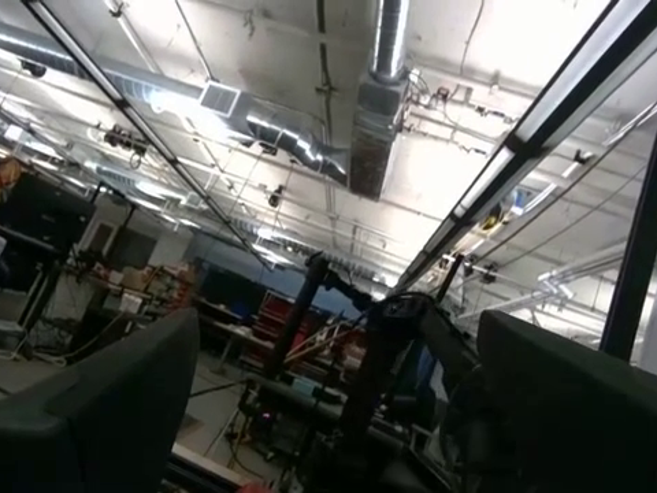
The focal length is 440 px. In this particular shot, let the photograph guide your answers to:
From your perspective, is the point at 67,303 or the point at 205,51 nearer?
the point at 205,51

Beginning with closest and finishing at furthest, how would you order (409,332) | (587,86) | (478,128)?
(409,332) < (587,86) < (478,128)

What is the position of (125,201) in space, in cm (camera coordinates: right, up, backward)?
(-214.1, 46.8, -453.5)

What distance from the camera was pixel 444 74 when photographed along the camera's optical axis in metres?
2.684

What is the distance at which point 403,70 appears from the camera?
2535 millimetres

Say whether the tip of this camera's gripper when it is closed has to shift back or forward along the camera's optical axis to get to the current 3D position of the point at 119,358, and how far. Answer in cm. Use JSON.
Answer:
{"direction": "back", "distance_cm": 3.6}

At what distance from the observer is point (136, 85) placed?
352.6 centimetres

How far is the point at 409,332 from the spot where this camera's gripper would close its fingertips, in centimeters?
64.9

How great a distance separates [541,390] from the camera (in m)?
0.085

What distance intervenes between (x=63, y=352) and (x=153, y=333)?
159.33 inches

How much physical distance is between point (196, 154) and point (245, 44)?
200.9cm

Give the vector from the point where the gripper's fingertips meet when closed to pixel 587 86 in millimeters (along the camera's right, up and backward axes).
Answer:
(950, 608, -1579)

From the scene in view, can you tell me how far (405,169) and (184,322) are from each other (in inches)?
148.23

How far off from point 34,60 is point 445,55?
3345mm

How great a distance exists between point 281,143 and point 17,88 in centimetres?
314.4

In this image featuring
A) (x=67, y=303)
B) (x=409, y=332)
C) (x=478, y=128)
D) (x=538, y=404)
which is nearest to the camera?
(x=538, y=404)

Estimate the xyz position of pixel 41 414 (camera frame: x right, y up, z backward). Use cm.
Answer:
(-3.8, -2.2, -5.5)

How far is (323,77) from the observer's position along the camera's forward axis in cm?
309.3

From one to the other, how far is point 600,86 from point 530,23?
702 millimetres

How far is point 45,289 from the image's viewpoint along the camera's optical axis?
11.616 ft

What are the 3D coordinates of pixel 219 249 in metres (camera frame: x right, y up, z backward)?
(-1.207, -0.038, -4.838)

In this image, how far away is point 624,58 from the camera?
4.959 feet

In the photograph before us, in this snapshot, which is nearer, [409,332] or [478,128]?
[409,332]

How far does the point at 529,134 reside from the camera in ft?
6.880

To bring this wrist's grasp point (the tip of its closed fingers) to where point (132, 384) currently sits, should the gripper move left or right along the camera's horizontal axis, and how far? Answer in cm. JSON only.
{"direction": "left", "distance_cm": 3.5}

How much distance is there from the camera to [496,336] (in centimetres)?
10.1

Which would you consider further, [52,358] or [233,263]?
[233,263]
